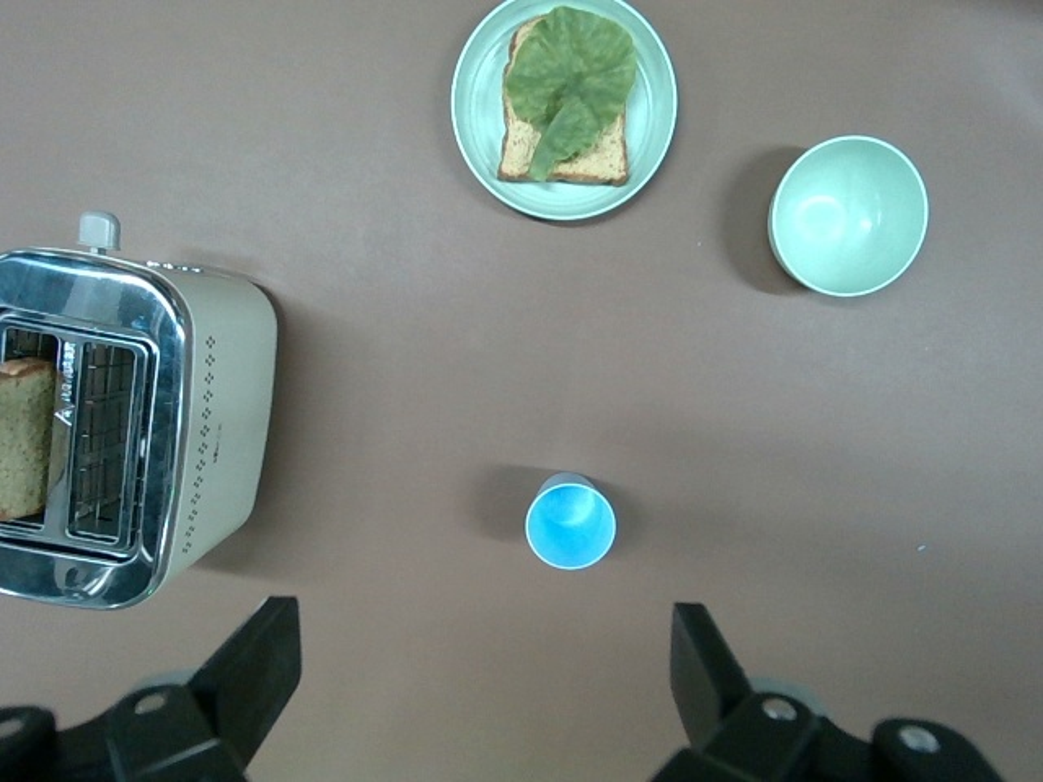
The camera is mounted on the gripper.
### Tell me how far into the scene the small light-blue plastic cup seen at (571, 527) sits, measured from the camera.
That's 0.607 meters.

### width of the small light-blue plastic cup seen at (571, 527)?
Probably around 0.087 meters.

